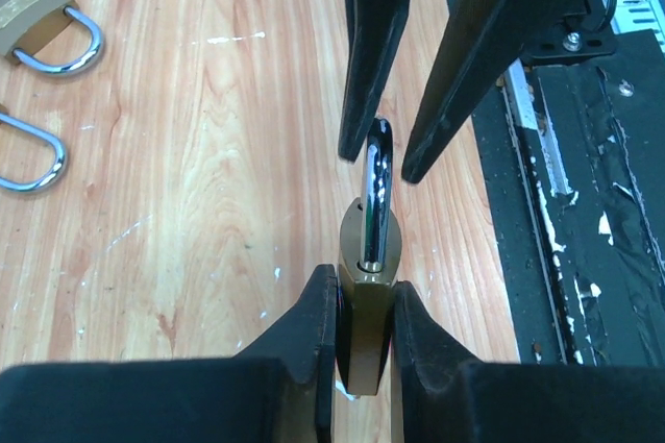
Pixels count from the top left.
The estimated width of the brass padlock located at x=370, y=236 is 15 millimeters.
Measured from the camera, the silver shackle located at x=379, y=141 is 106 millimeters away.
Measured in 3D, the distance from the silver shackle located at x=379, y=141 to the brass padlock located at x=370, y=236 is 23 millimeters.
